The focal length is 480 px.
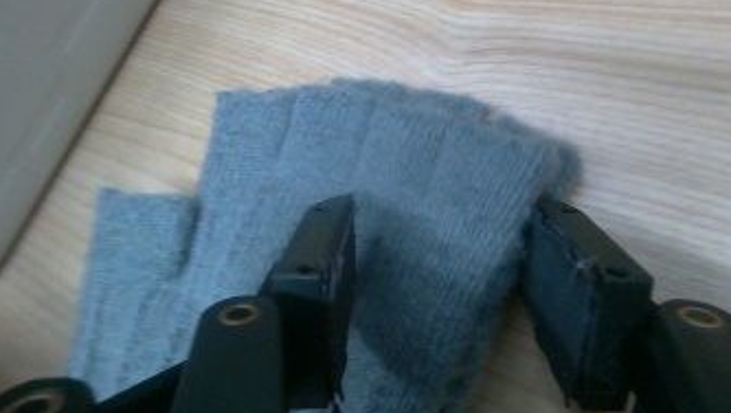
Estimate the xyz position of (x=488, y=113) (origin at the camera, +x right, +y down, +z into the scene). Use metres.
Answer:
(0.033, -0.025, 0.125)

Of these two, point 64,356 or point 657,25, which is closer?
point 657,25

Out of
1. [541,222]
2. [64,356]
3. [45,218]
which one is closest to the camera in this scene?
[541,222]

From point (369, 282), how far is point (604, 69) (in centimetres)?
8.0

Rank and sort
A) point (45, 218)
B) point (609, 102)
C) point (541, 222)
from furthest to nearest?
point (45, 218)
point (609, 102)
point (541, 222)

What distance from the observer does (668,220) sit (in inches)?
3.95

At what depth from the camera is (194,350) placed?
62 mm

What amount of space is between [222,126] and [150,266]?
0.044 metres

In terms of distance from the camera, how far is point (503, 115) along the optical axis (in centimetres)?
12.4

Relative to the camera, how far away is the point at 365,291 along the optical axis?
9.7 cm

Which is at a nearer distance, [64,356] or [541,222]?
[541,222]

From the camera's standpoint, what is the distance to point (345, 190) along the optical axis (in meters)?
0.109

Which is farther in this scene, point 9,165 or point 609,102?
point 9,165

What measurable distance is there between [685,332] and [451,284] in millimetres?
39

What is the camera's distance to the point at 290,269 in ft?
0.239

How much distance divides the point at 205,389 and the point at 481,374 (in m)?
0.064

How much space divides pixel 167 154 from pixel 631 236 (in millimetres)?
148

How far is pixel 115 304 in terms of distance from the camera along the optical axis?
0.136m

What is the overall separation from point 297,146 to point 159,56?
0.343 ft

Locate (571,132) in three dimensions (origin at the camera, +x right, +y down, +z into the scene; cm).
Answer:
(5.1, -1.8, 11.6)

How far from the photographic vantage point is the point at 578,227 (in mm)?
79

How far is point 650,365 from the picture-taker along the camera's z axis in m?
0.062

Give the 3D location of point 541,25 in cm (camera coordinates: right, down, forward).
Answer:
(4.8, -5.0, 12.9)
